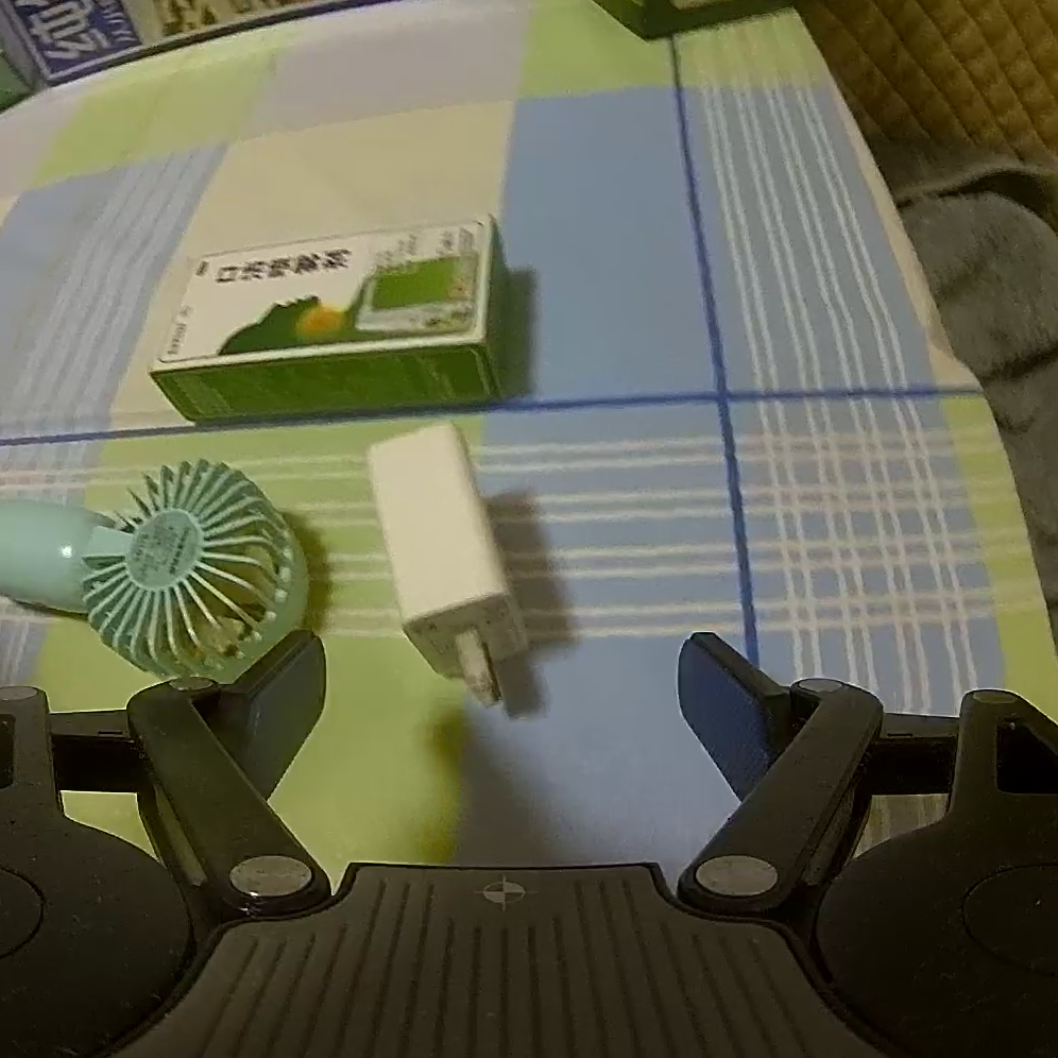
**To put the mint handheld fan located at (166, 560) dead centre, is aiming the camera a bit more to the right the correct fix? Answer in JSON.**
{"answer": "no"}

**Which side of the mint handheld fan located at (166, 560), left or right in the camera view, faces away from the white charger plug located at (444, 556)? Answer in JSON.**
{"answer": "left"}

